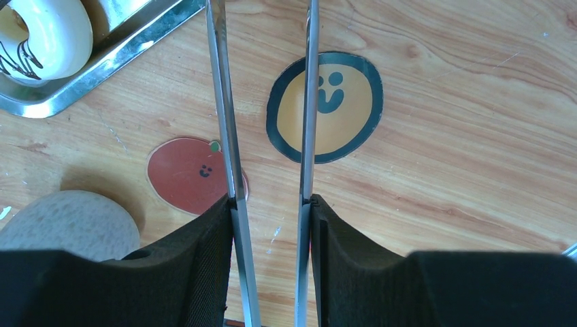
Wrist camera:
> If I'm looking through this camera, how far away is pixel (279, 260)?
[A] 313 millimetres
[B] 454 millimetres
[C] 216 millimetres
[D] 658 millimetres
A
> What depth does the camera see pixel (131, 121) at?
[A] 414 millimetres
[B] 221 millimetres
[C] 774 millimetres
B
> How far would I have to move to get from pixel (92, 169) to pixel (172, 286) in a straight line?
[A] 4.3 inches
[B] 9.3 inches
B
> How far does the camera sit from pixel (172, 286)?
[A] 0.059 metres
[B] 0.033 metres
A
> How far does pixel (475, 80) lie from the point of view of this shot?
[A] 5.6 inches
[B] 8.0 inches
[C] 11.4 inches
B
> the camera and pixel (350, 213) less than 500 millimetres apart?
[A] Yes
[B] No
A
